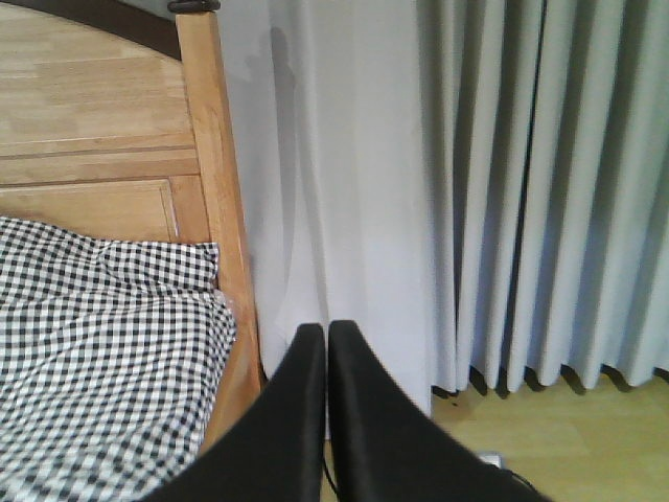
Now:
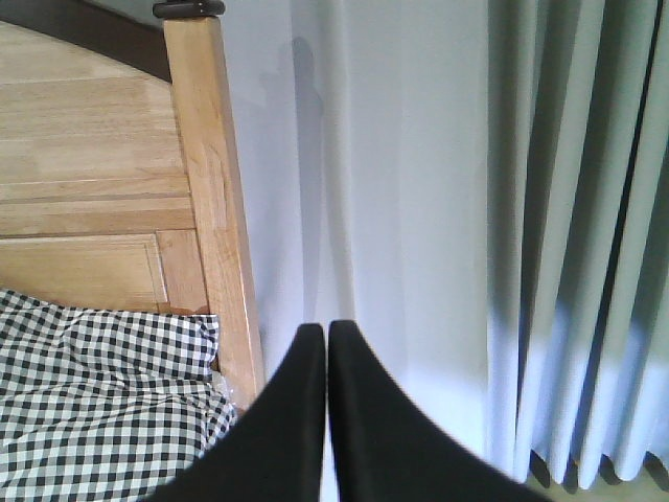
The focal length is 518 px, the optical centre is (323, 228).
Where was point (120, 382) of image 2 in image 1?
[144, 290]
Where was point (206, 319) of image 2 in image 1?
[208, 246]
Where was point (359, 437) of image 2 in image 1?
on the gripper
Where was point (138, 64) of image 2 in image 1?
[156, 47]
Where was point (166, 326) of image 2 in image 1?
[178, 251]
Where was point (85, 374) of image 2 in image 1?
[117, 285]
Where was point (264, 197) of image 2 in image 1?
[251, 153]
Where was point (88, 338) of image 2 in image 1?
[118, 259]
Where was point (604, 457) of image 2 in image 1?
[528, 369]
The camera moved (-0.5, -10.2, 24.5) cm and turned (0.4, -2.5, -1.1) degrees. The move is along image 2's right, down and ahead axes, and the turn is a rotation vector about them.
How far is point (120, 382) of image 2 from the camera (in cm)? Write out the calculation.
Match in image 1: (144, 290)
Lens distortion: small
Without the rotation = (144, 290) rotated by (-0.4, 2.5, 1.1) degrees = (168, 290)
Parallax in y = 290 - 382 = -92 px
Pixels from centre = 290 - 228 = 62 px
Depth = (focal length * move down - pixels from centre * move ahead) / parallax = (518 * (-10.2) - 62 * 24.5) / (-92) = (-5283.6 - 1519) / (-92) = -6802.6 / (-92) = 73.9 cm
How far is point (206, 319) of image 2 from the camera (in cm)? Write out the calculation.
Match in image 1: (208, 246)
Lens distortion: small
Without the rotation = (208, 246) rotated by (-0.4, 2.5, 1.1) degrees = (231, 247)
Parallax in y = 247 - 319 = -72 px
Pixels from centre = 247 - 228 = 19 px
Depth = (focal length * move down - pixels from centre * move ahead) / parallax = (518 * (-10.2) - 19 * 24.5) / (-72) = (-5283.6 - 465.5) / (-72) = -5749.1 / (-72) = 79.8 cm
